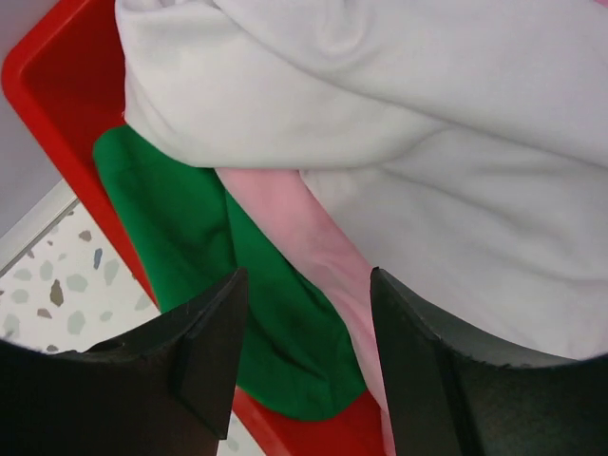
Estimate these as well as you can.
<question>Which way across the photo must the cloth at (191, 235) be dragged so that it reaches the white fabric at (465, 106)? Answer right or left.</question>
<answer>right</answer>
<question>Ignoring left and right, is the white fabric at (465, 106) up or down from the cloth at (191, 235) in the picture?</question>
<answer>up</answer>
